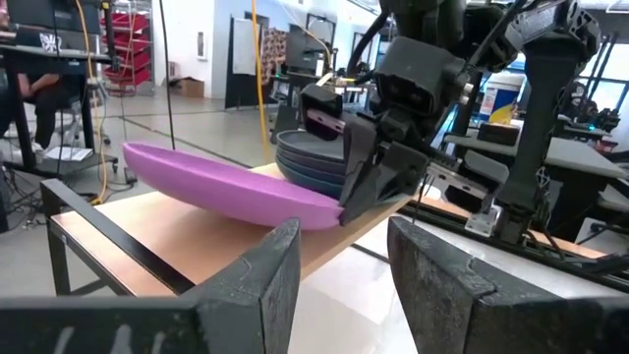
Report the distance the purple plate seen at x=252, y=197 lies ahead of the fingertips along the gripper's heading. I need it in inches. 4.1 inches.
How far apart sideways are the gripper tips and the purple plate seen at x=252, y=197, and in what direction, in inches? Left 2.2 inches.
Would the hand remain short of the dark plate seen at x=321, y=165 following a 20 inches forward move along its axis? Return a boolean. False
How far left or right should I steer the arm to line up with the dark plate seen at x=321, y=165, in inches? Left 0.2 inches.
